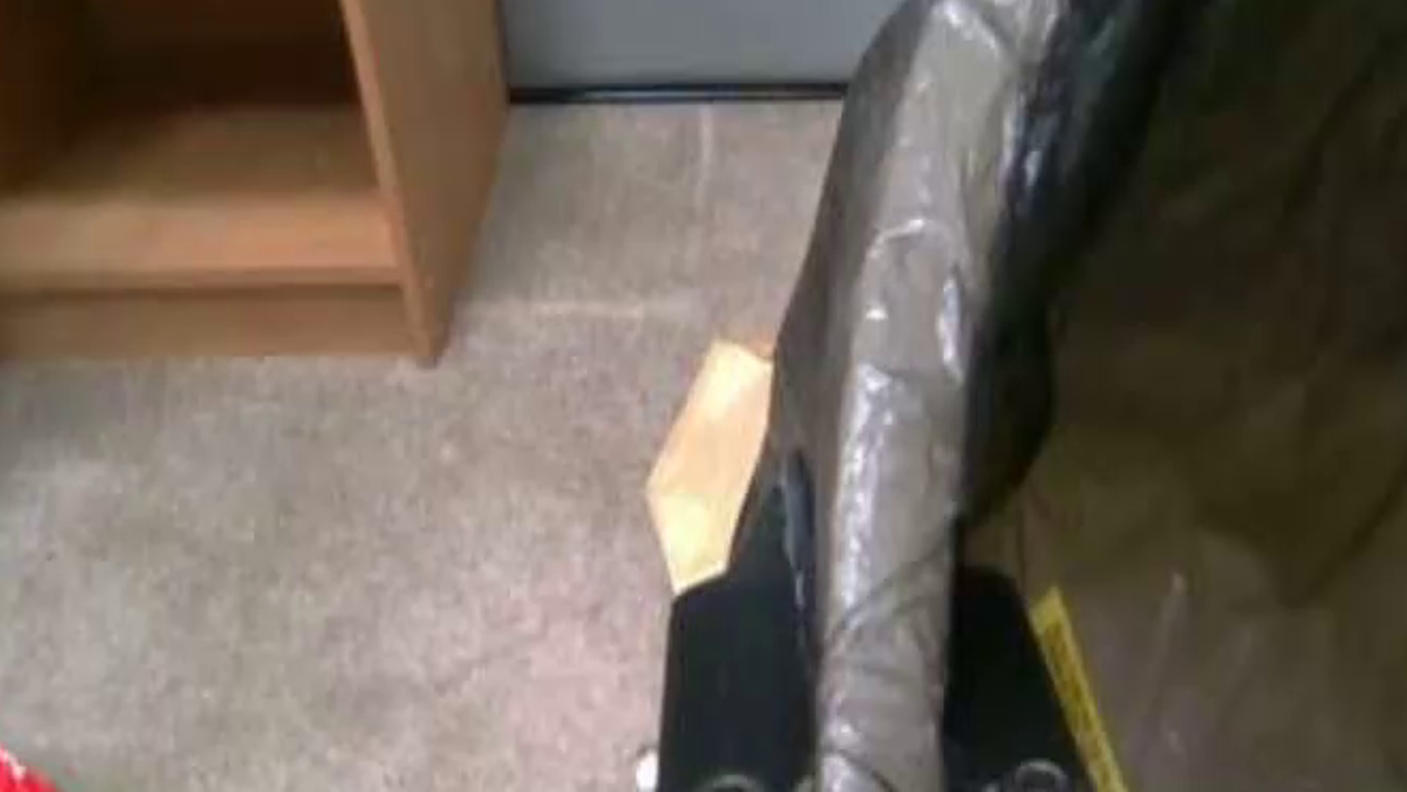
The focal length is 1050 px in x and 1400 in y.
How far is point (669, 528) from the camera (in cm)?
64.7
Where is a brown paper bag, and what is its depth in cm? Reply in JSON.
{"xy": [714, 445], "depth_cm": 67.9}
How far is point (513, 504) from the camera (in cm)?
72.4
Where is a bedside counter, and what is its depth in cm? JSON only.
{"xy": [120, 65], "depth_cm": 97.0}
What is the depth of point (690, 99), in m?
1.026
